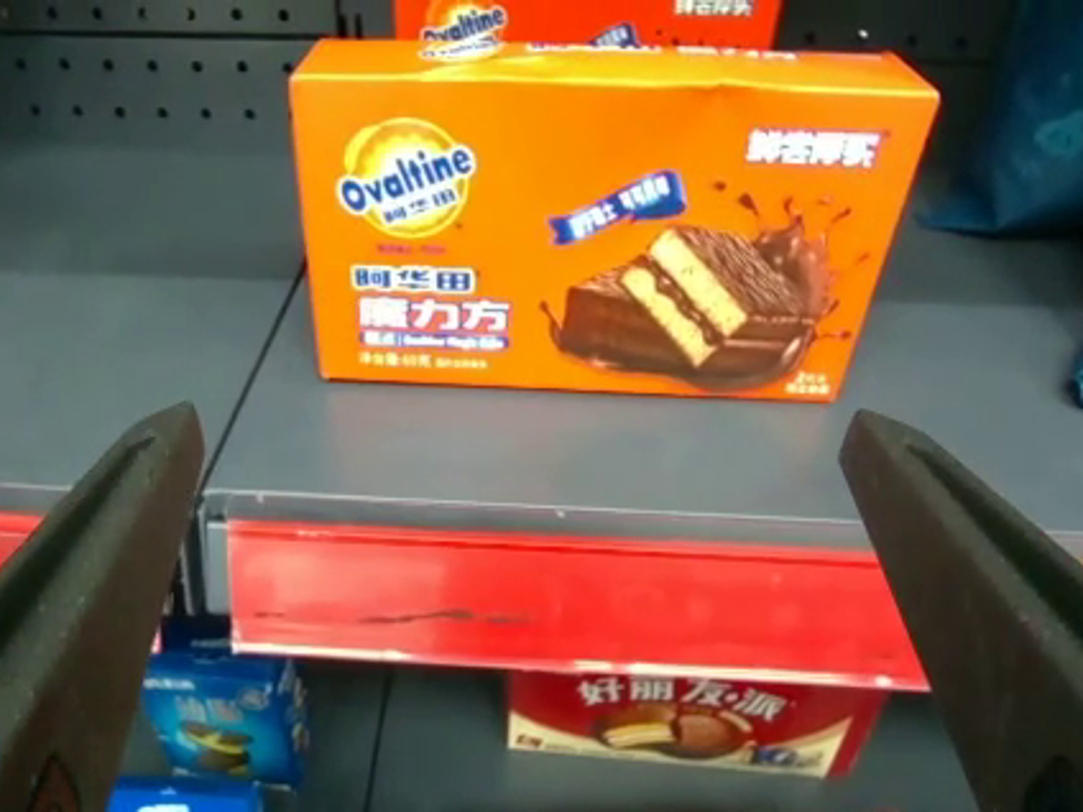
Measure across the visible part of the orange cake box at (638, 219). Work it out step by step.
Physical size ≈ 20.8 cm
Endpoints: (303, 208), (893, 229)
Apparent size = √((893 − 303)² + (229 − 208)²) = 590 px
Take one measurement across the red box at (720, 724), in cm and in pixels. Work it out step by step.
Physical size ≈ 28.1 cm
Endpoints: (510, 712), (866, 734)
Apparent size = √((866 − 510)² + (734 − 712)²) = 357 px
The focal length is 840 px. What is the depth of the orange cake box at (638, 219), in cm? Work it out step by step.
Depth = focal length × physical size / apparent size = 840 × 20.8 / 590 = 29.6 cm
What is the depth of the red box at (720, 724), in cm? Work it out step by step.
Depth = focal length × physical size / apparent size = 840 × 28.1 / 357 = 66.1 cm
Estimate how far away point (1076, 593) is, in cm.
8.9
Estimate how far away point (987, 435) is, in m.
0.312
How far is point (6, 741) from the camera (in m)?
0.067
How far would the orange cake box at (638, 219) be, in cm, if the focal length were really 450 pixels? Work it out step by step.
Depth = focal length × physical size / apparent size = 450 × 20.8 / 590 = 15.9 cm
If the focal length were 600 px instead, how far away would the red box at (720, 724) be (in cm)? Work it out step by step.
Depth = focal length × physical size / apparent size = 600 × 28.1 / 357 = 47.2 cm
